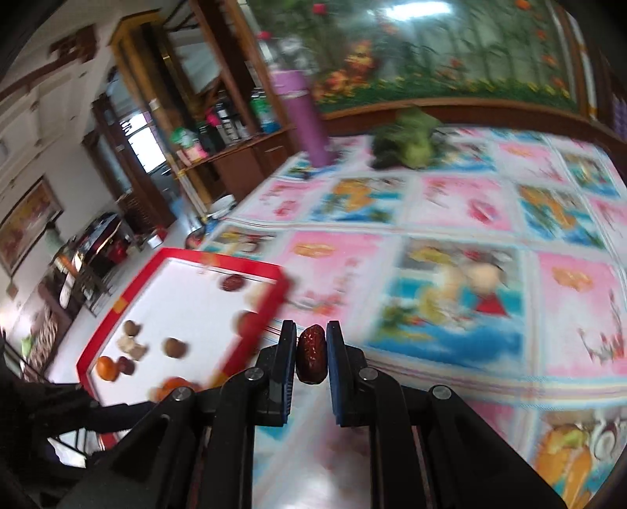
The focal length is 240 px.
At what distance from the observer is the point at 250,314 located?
20.4 cm

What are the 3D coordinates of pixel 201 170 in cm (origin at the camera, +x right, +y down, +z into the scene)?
(-95.5, -82.1, 184.4)

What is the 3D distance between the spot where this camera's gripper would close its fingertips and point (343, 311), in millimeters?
78

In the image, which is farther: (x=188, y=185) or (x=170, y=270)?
(x=188, y=185)

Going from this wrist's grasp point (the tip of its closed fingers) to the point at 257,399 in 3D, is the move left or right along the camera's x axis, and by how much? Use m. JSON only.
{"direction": "left", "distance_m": 0.019}

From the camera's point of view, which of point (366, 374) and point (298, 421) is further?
point (298, 421)

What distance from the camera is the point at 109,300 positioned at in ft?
7.348

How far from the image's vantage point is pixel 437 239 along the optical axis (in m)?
0.220

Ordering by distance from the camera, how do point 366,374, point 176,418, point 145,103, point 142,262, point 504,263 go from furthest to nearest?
point 142,262 > point 145,103 > point 504,263 > point 366,374 > point 176,418

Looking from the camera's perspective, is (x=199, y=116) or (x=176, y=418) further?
(x=199, y=116)

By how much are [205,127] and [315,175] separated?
4.615ft

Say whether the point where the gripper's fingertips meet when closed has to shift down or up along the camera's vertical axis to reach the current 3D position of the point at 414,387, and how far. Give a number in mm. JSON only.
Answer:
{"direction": "down", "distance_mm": 44}

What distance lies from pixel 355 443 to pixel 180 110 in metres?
2.322

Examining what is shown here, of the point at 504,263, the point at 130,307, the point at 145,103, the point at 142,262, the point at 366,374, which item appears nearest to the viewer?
the point at 366,374

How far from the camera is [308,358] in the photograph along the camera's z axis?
107 mm

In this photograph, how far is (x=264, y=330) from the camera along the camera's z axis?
20.9 centimetres

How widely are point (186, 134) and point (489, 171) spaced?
1.963 m

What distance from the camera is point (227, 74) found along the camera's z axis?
110.4 cm

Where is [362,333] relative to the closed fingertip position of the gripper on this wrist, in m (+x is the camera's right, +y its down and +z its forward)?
(0.039, 0.017, 0.051)

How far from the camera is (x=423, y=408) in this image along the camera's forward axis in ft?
0.208

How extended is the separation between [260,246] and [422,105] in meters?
1.068

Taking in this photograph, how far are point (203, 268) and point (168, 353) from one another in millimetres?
142

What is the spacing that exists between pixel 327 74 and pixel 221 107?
0.873m

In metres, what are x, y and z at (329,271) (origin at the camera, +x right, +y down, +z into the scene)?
(0.019, 0.007, 0.243)

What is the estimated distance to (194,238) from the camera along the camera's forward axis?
215.3cm

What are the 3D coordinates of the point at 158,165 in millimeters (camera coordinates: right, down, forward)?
(-3121, -2047, 3951)

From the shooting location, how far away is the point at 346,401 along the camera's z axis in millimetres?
69
